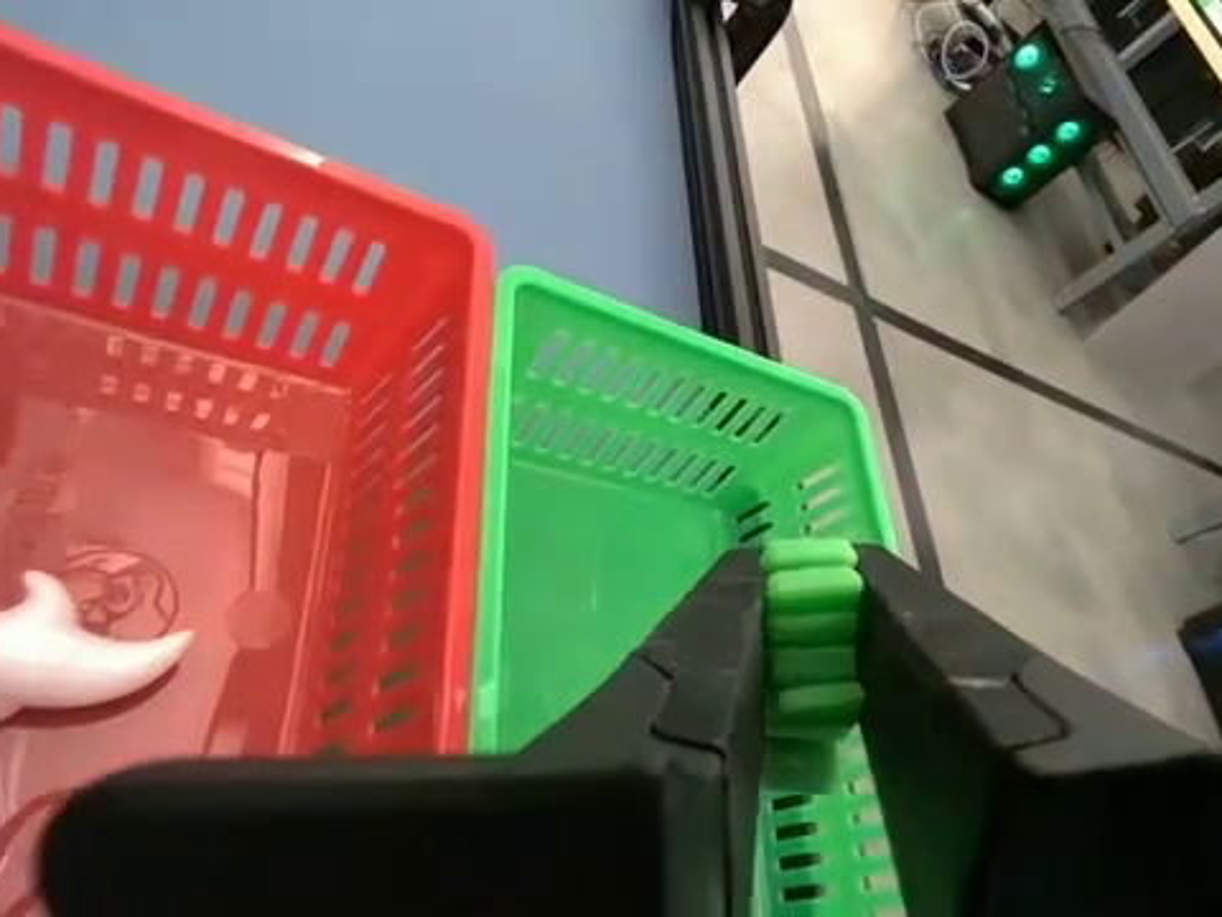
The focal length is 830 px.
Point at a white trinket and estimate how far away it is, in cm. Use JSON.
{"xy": [44, 663], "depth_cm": 13.7}
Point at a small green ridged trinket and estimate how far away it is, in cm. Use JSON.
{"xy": [808, 638], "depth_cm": 9.6}
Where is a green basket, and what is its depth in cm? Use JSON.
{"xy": [642, 485], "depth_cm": 24.6}
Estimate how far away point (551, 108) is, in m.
0.32
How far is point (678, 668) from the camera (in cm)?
7.2
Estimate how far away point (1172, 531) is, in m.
2.65
